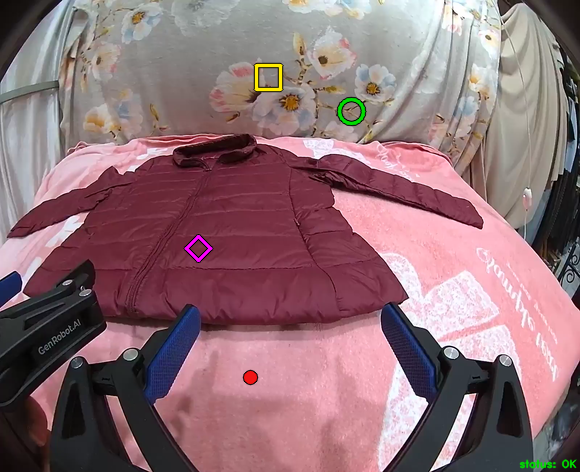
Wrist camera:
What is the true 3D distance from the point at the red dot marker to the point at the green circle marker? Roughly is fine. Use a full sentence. The distance separating the point at the red dot marker and the point at the green circle marker is roughly 81cm.
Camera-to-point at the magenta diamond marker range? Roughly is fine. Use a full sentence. The camera is separated from the point at the magenta diamond marker by 26cm.
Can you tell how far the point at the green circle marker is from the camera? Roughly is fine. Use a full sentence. The range from the camera to the point at the green circle marker is 68cm.
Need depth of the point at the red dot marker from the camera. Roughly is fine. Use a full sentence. The range from the camera to the point at the red dot marker is 16cm.
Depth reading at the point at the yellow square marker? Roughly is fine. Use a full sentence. From the lens, the point at the yellow square marker is about 56cm away.
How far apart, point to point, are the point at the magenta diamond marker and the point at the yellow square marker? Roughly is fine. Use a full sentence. As the crow flies, the point at the magenta diamond marker to the point at the yellow square marker is 60cm.
